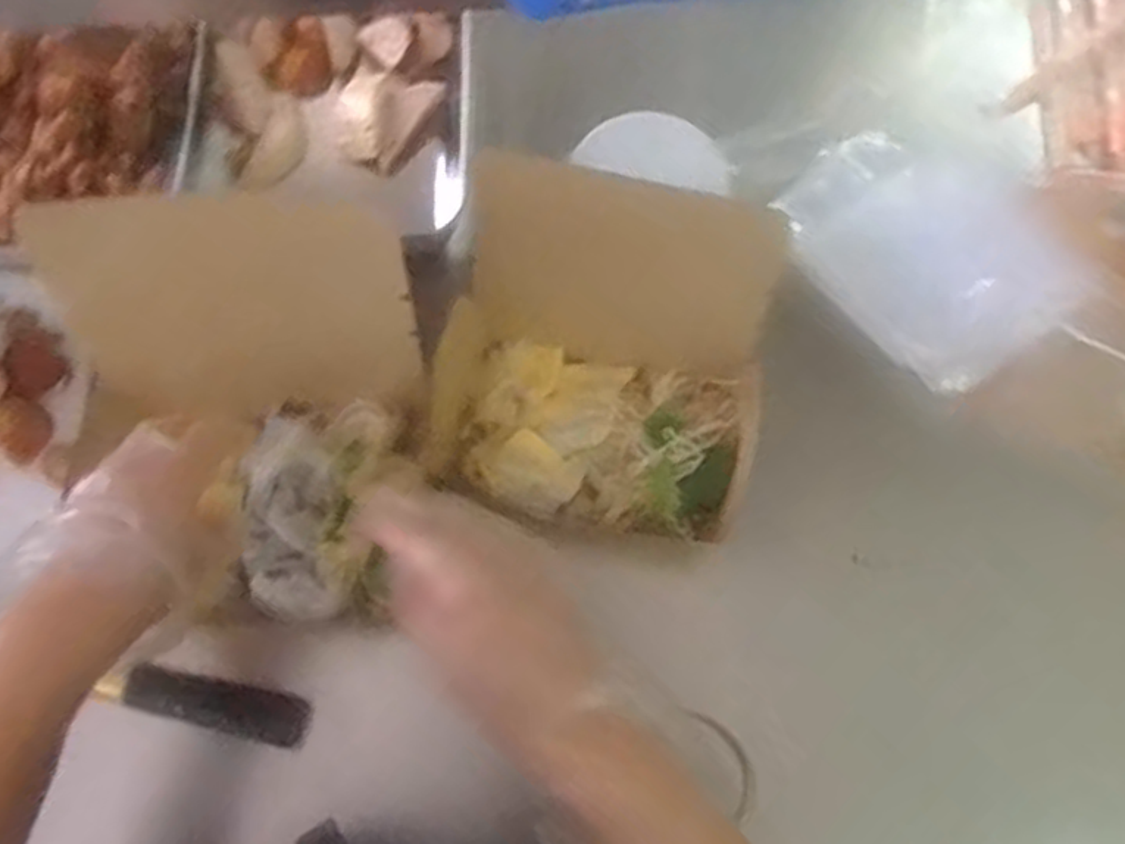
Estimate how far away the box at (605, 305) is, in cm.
60.7
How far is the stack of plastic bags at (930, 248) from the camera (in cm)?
67.4
